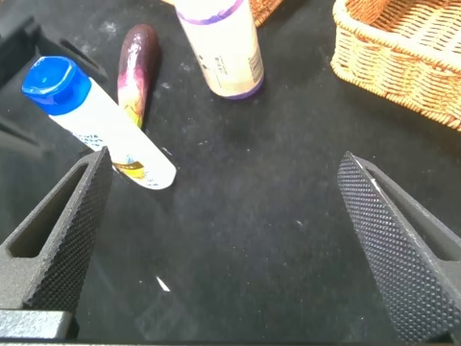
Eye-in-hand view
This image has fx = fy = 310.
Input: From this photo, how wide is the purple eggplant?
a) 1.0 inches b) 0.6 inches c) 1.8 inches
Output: c
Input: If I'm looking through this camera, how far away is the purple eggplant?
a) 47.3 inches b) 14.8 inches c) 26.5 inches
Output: b
